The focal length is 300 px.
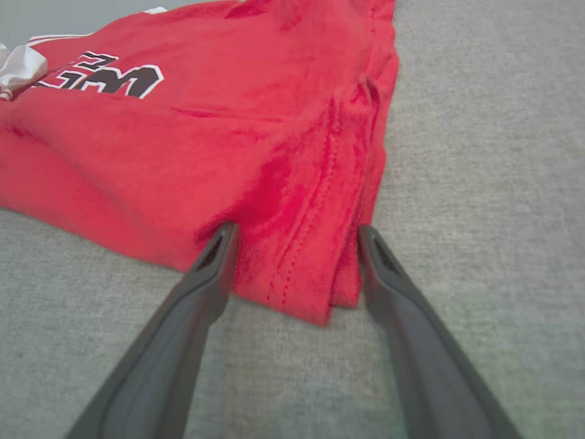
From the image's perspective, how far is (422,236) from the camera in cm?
9.8

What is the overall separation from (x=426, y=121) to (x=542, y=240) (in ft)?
0.211

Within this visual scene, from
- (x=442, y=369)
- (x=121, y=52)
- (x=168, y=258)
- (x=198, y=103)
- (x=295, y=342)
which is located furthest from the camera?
(x=121, y=52)

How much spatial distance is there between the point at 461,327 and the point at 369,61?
126 millimetres

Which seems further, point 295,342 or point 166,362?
point 295,342

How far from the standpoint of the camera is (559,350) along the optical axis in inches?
2.93

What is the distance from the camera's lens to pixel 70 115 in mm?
140

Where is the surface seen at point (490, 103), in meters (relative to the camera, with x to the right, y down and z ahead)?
(0.086, -0.050, 0.124)

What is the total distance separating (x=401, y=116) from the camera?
0.129 meters

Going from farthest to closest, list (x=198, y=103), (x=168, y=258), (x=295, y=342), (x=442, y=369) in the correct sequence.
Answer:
(x=198, y=103) → (x=168, y=258) → (x=295, y=342) → (x=442, y=369)

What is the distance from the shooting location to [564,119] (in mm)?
113

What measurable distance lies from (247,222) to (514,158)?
0.102 meters

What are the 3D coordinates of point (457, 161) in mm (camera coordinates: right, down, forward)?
(63, -22, 111)

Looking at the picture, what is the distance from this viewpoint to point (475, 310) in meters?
0.084

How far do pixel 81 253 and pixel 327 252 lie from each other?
0.333 feet

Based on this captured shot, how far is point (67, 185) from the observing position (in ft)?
0.444

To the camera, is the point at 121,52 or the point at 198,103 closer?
the point at 198,103

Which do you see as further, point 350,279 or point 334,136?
point 334,136

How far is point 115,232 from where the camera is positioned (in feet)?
0.398

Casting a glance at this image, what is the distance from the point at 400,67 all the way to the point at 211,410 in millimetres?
168

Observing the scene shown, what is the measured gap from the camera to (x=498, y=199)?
0.100 meters

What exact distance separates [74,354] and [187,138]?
0.301 feet

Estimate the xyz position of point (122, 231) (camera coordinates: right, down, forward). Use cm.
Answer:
(-6.9, 0.5, 12.1)
